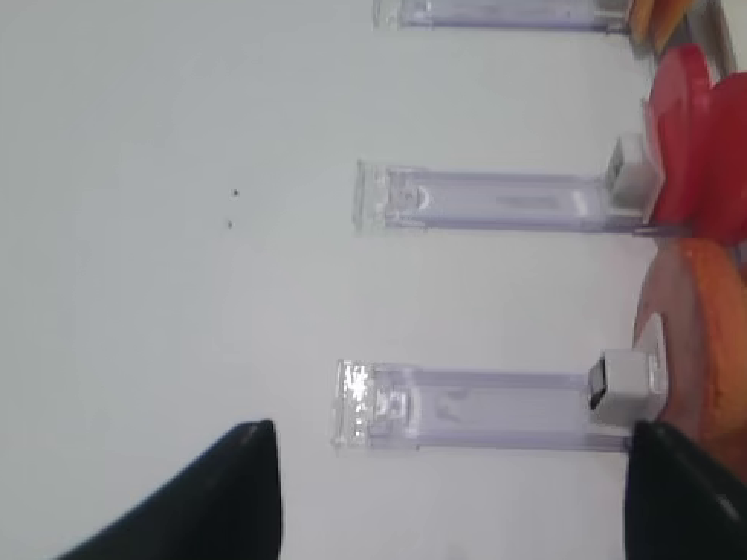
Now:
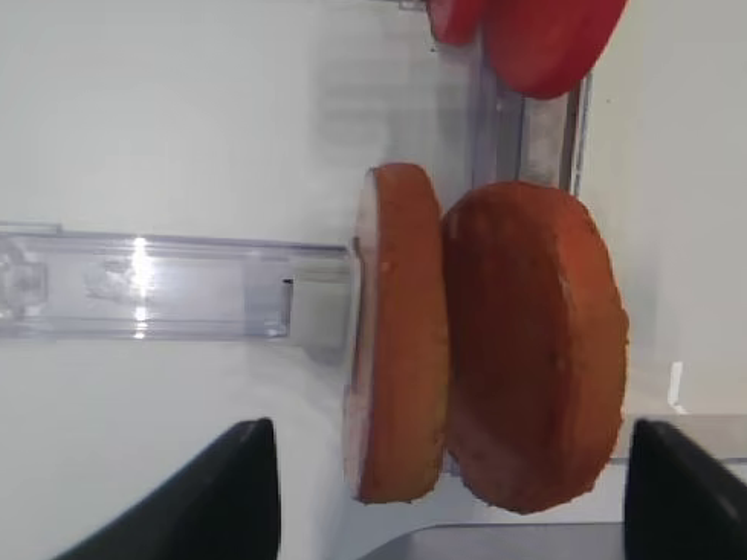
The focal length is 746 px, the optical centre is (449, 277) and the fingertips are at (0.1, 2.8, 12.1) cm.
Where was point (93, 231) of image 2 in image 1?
[439, 371]
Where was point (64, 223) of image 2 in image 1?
[420, 366]
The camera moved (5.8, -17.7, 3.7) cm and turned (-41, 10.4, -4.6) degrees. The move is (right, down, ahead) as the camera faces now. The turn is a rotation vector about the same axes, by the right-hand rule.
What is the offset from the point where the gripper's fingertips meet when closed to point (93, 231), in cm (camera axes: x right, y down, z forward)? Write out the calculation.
In image 1: (439, 371)
Lens distortion: small
Corrected for the turn = (439, 371) rotated by (41, -10.4, 4.6) degrees = (296, -237)
Shift in y = -237 - 231 = -468 px
Pixels from centre = -237 - 277 = -514 px
Depth = (focal length × move down - pixels from centre × move ahead) / shift = (746 × (-17.7) - (-514) × 3.7) / (-468) = (-13204.2 - (-1901.8)) / (-468) = -11302.4 / (-468) = 24.2 cm
Right of the camera = (x - centre x) × depth / focal length = (93 - 449) × 24.2 / 746 = -11.5 cm
Down from the camera = (y - centre y) × depth / focal length = (231 - 277) × 24.2 / 746 = -1.5 cm
Offset = (right, down, depth) - fingertips = (-11.5, -1.5, 24.2) - (0.1, 2.8, 12.1) = (-11.6, -4.3, 12.1) cm
Between the fingers? no
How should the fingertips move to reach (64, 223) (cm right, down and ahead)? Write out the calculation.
In image 1: (420, 366)
Lens distortion: small
Corrected for the turn = (420, 366) rotated by (41, -10.4, 4.6) degrees = (272, -248)
Shift in y = -248 - 223 = -471 px
Pixels from centre = -248 - 277 = -525 px
Depth = (focal length × move down - pixels from centre × move ahead) / shift = (746 × (-17.7) - (-525) × 3.7) / (-471) = (-13204.2 - (-1942.5)) / (-471) = -11261.7 / (-471) = 23.9 cm
Right of the camera ≈ -12.1 cm
Down from the camera ≈ -1.7 cm
Offset = (right, down, depth) - fingertips = (-12.1, -1.7, 23.9) - (0.1, 2.8, 12.1) = (-12.2, -4.5, 11.8) cm
Between the fingers? no
